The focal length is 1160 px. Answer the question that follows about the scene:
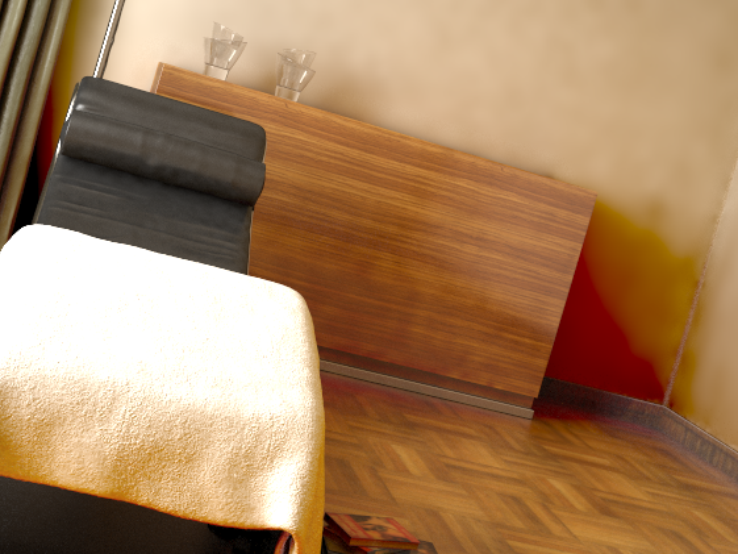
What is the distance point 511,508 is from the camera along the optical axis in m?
3.25

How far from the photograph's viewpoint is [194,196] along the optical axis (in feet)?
10.9

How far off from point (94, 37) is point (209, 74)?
0.52m

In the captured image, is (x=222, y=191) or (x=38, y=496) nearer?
(x=38, y=496)

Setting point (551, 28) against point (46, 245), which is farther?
point (551, 28)

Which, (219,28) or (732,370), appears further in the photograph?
(732,370)

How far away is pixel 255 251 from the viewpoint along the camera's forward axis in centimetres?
411

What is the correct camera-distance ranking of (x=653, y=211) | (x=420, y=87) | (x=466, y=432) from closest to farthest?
(x=466, y=432) < (x=420, y=87) < (x=653, y=211)

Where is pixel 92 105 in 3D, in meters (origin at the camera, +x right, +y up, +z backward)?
(-0.79, 0.49, -3.32)

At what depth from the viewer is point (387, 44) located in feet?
14.8

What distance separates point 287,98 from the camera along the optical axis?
13.6 ft

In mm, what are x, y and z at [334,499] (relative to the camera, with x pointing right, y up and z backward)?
(-81, -532, -2902)

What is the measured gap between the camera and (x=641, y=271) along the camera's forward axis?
494 centimetres

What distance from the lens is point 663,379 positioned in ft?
16.6

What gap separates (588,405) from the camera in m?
4.99

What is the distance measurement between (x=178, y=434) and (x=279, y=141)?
2.18 meters

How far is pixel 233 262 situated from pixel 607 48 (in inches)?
88.3

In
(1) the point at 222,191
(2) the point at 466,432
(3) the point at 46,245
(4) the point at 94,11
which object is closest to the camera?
(3) the point at 46,245

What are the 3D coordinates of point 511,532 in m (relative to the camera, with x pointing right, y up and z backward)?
(0.36, -0.64, -3.05)

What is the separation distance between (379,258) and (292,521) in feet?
7.47

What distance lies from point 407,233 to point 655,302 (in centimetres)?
136

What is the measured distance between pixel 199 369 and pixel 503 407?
2506mm

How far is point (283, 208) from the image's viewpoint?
4.10 meters
